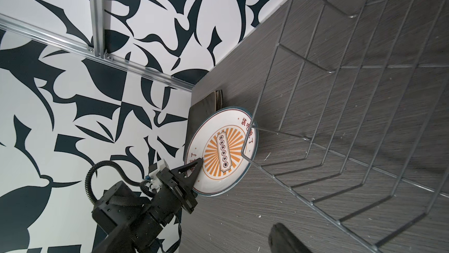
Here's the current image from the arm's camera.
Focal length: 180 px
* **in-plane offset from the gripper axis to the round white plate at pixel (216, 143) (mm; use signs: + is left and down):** [-42, 129]
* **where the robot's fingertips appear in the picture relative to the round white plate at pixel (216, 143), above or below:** below
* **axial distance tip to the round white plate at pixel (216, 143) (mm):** 308
